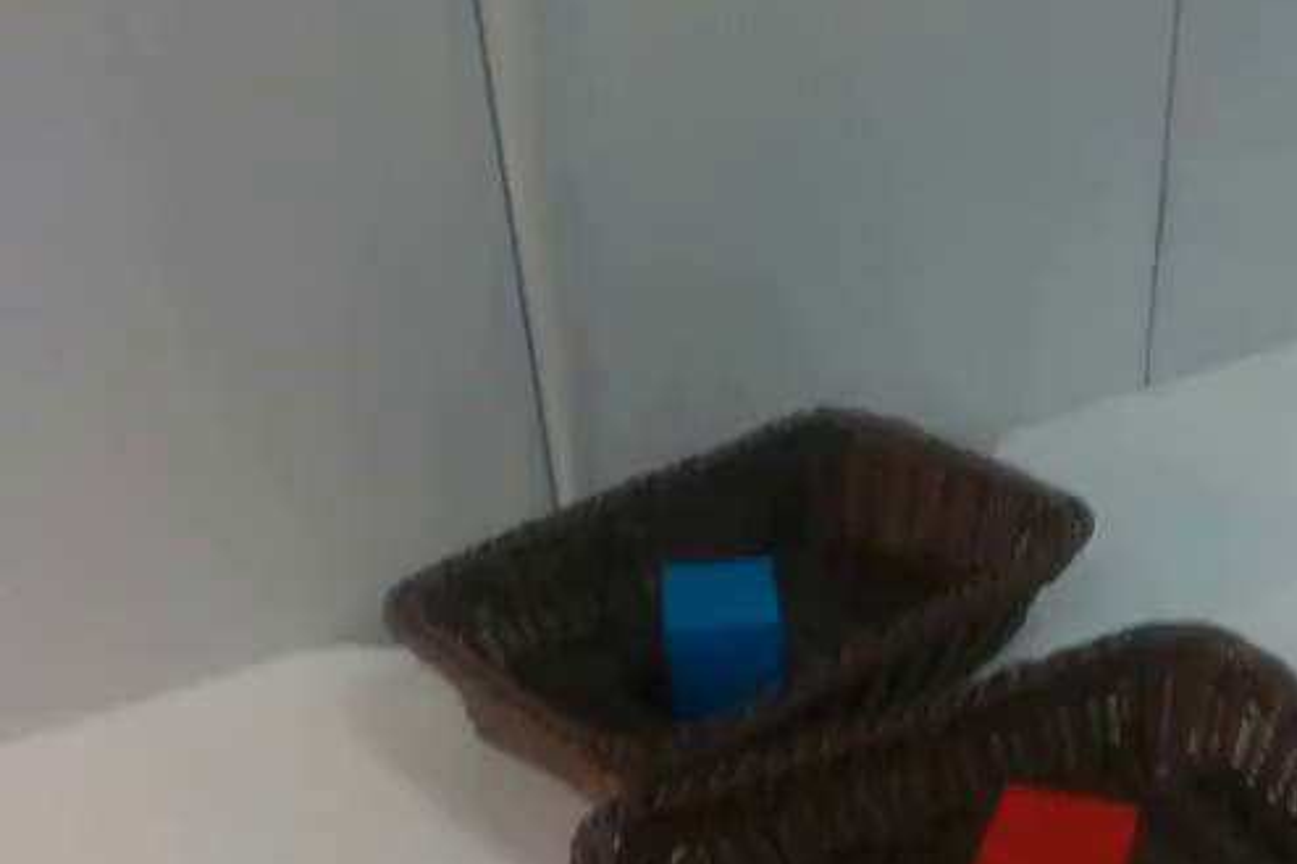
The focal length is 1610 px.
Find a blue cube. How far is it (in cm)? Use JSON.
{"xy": [720, 607], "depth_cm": 68.6}
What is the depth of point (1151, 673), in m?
0.669
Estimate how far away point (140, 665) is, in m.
0.748
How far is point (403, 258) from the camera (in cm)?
72.9
